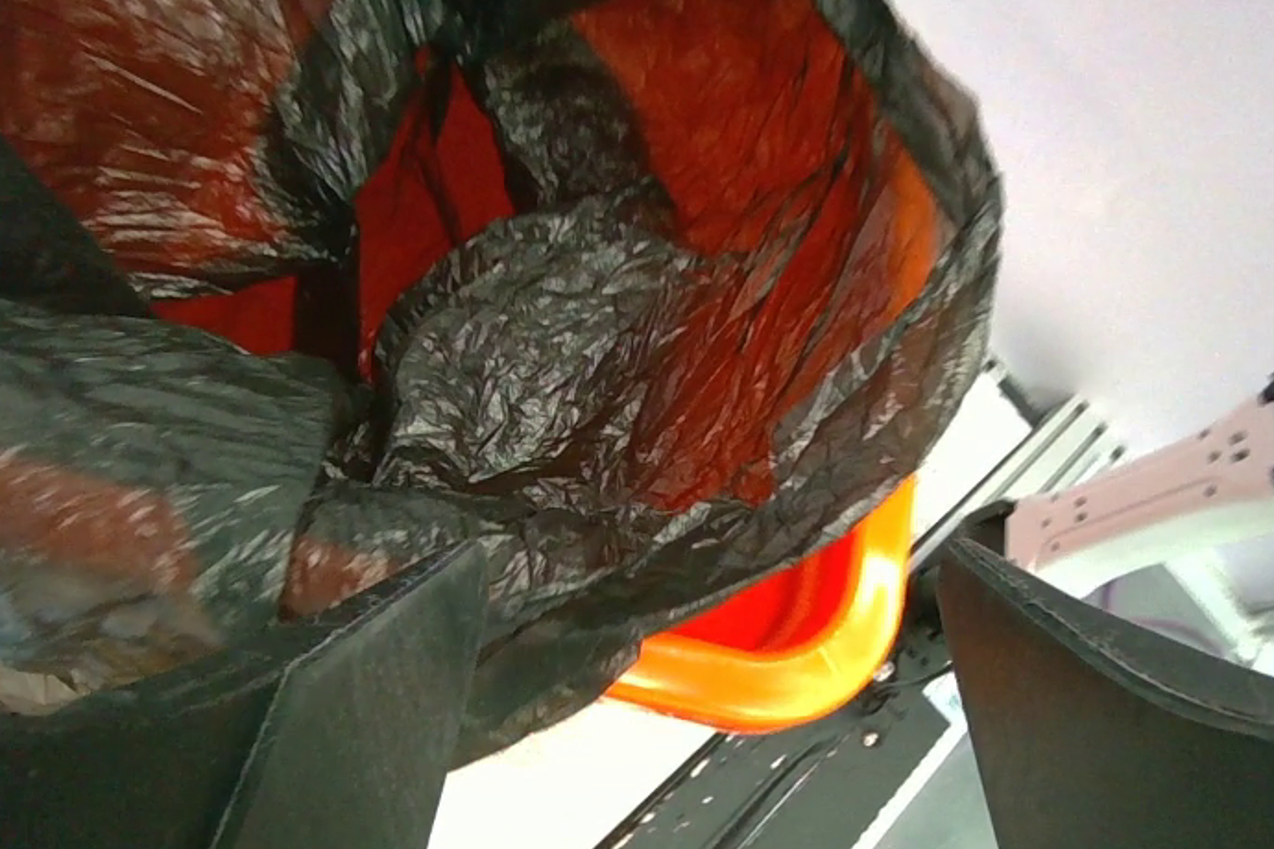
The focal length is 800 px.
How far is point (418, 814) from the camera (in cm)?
11.2
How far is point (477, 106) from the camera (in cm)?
33.8
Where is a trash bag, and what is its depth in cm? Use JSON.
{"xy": [674, 207], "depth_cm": 35.9}
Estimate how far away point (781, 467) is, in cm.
20.2
